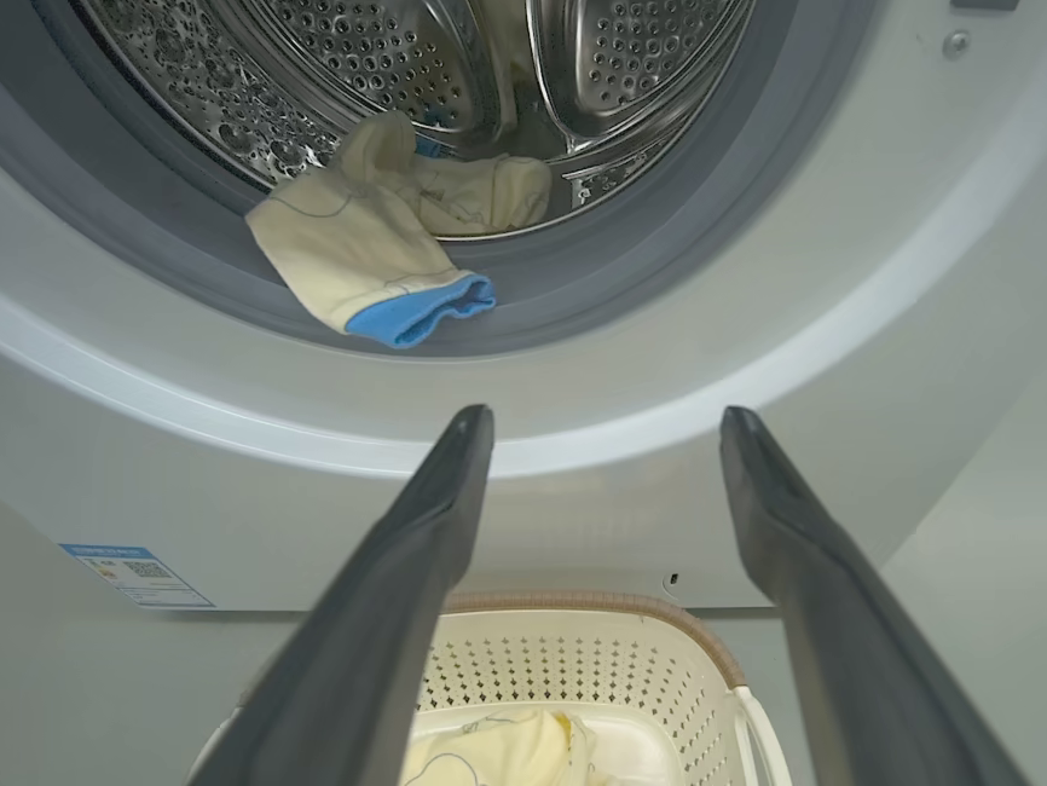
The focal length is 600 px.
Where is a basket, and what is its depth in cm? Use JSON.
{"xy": [609, 657], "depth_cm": 38.8}
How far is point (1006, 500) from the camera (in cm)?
57.5
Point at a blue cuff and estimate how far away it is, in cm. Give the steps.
Location: (399, 322)
Edge pixels: (360, 335), (493, 295)
Apparent size = √((493 - 360)² + (335 - 295)²) = 139 px
Real size ≈ 5.8 cm
Depth = focal length × real size / apparent size = 600 × 5.8 / 139 = 25.0 cm
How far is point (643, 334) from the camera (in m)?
0.283
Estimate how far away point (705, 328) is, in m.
0.279
